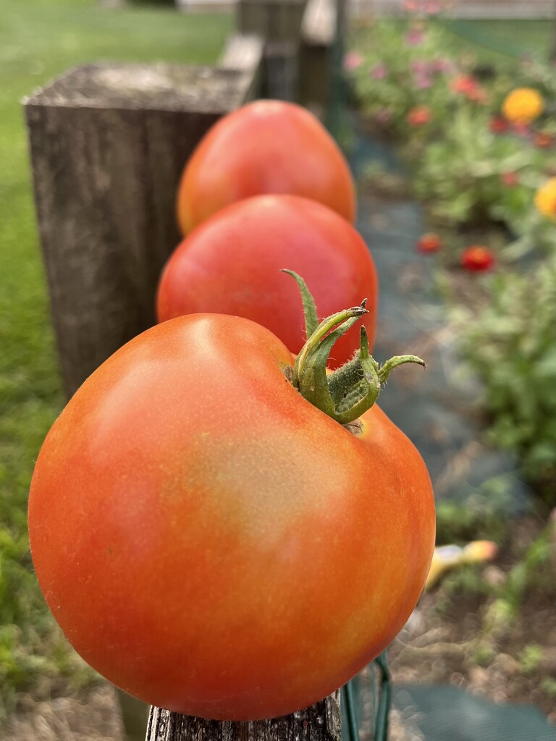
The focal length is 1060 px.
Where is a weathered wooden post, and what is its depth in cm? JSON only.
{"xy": [116, 191], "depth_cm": 38.9}
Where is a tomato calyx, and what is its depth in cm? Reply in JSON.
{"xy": [348, 376], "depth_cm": 23.9}
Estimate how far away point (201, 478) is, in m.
0.215
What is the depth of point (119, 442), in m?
0.219
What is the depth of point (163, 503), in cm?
21.4
